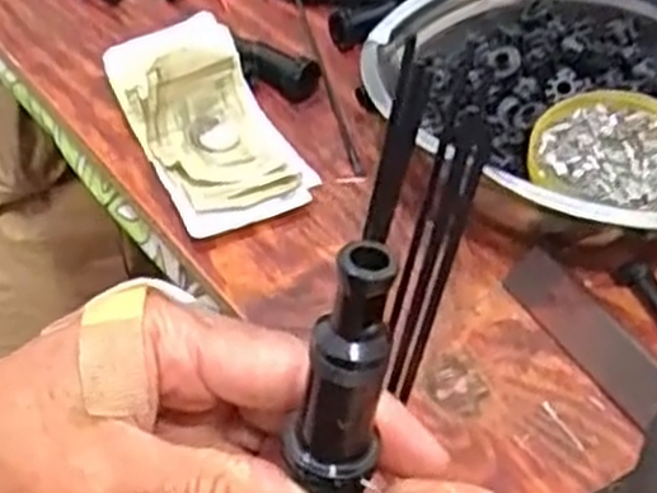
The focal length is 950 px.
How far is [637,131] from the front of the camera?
52.4cm

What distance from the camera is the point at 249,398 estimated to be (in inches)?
9.89

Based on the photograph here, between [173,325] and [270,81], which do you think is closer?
[173,325]

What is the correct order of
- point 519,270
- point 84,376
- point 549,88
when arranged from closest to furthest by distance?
point 84,376
point 519,270
point 549,88

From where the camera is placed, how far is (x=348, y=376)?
0.697ft

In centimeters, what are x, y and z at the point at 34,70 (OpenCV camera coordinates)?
(-18.9, -11.3, 59.3)

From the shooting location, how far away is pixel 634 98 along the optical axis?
1.747 feet

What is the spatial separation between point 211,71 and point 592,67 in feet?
0.706

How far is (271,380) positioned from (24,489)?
6.9 cm

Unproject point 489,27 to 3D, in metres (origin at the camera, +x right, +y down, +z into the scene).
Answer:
(0.095, -0.131, 0.586)

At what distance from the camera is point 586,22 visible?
22.57 inches

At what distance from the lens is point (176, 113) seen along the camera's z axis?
21.80 inches

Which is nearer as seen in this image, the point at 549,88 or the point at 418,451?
the point at 418,451

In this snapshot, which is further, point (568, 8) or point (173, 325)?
point (568, 8)

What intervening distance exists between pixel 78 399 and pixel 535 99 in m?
0.382

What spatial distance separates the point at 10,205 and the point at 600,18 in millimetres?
648

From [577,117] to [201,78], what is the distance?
20.9 cm

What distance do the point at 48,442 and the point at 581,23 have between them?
43.8 centimetres

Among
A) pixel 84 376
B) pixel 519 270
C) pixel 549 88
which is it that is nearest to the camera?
pixel 84 376

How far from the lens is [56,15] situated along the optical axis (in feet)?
2.092

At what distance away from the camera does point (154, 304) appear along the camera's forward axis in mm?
253

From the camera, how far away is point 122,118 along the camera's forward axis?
571 millimetres

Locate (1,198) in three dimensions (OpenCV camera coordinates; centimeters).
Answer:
(-34.4, -5.1, 96.8)
